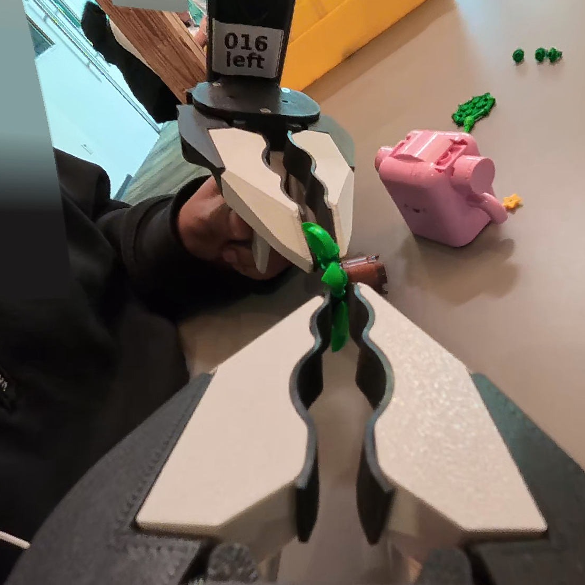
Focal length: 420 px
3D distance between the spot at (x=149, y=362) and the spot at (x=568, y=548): 299 mm.
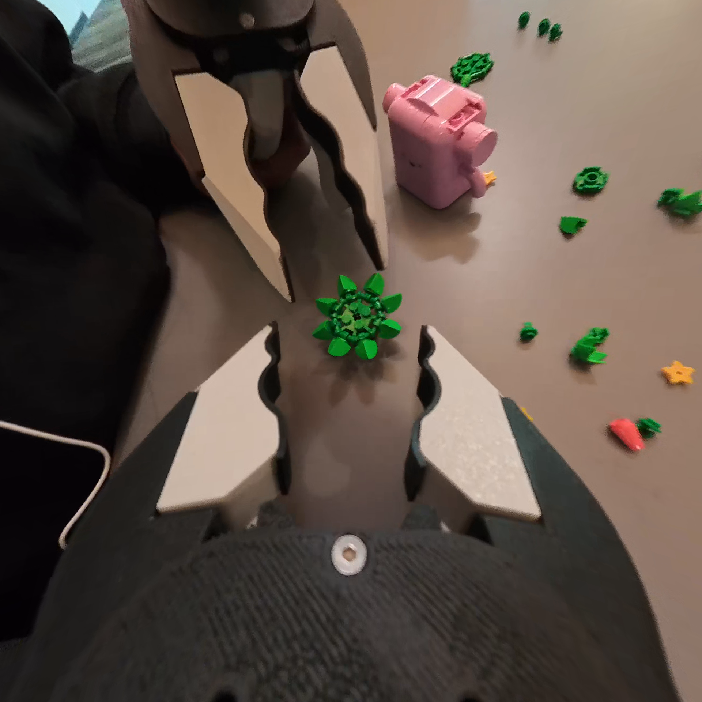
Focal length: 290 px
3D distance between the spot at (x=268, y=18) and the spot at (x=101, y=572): 196 mm.
